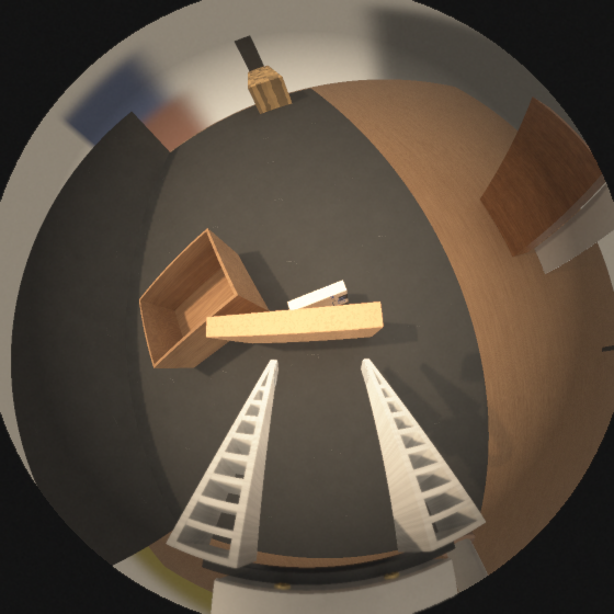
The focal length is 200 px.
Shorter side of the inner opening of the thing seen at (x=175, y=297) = 14 centimetres
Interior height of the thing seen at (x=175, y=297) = 10 centimetres
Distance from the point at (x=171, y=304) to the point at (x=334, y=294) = 36 centimetres
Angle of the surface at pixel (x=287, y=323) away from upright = 90 degrees
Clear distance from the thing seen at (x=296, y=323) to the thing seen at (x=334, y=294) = 1 centimetre
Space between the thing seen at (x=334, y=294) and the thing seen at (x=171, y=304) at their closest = 5 centimetres
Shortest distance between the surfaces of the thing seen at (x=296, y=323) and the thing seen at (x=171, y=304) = 1 centimetre
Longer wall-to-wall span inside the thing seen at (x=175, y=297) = 20 centimetres
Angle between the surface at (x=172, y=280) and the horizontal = 90 degrees
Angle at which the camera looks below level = 72 degrees
